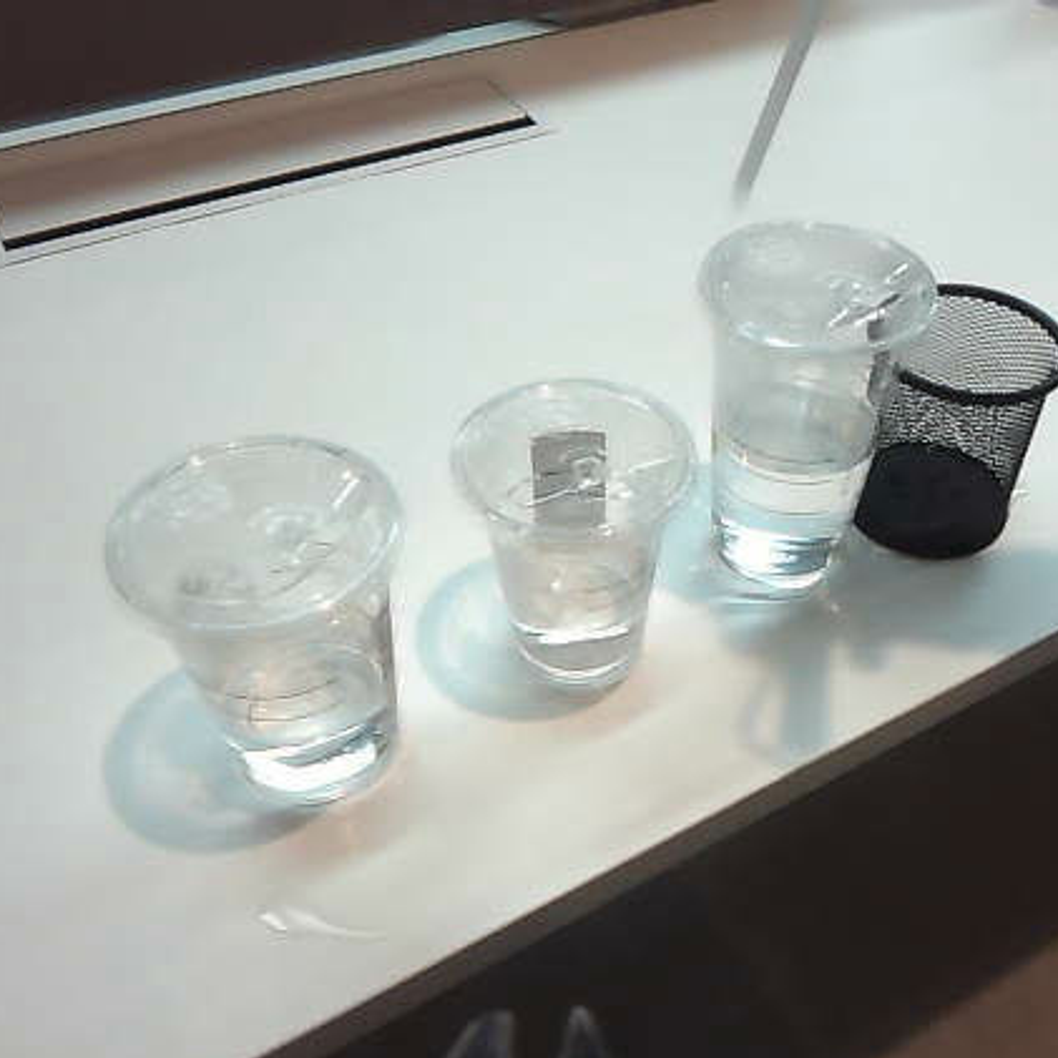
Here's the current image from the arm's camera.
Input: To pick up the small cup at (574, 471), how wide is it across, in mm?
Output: 76 mm
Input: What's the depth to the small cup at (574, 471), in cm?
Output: 45.1 cm
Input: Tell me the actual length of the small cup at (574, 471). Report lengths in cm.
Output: 11.6 cm
